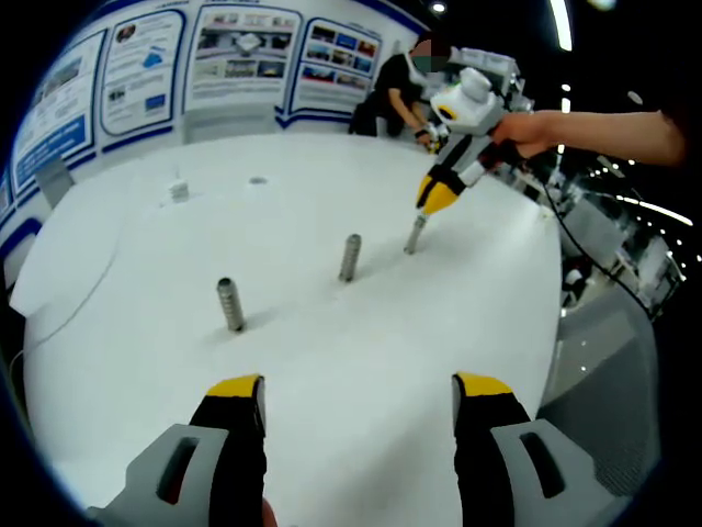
What's the distance from my viewpoint to point (x=486, y=287)? (Unit: centimetres) Leave out the unit. 31.6
Depth estimate for point (x=398, y=391), please. (Unit: centimetres) Leave out the unit. 17.5
How much more distant than point (x=294, y=296) is point (x=521, y=190)? (Unit: centimetres) Leave out the unit. 393.2
